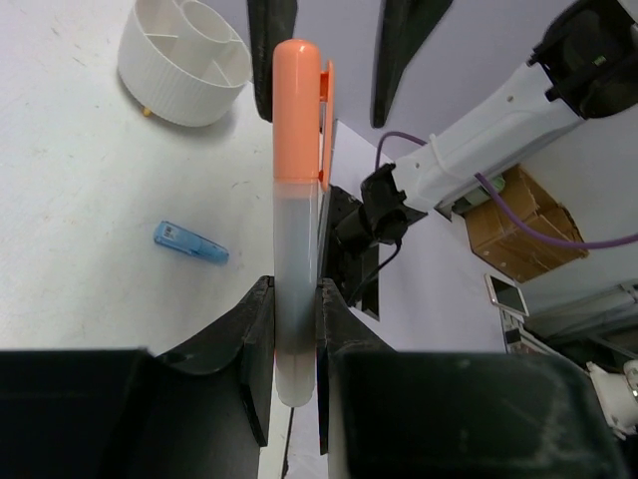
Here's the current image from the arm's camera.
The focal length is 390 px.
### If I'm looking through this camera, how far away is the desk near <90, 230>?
Approx. 378 mm.

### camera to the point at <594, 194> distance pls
Approx. 907 mm.

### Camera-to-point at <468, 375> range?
Approx. 33 mm.

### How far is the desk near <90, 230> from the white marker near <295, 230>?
Approx. 332 mm.

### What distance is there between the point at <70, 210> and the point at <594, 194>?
Approx. 1046 mm.

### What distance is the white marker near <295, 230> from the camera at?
Approx. 122 mm.

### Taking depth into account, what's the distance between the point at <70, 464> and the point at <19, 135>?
Approx. 454 mm.

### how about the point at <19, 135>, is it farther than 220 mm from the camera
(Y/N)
Y.

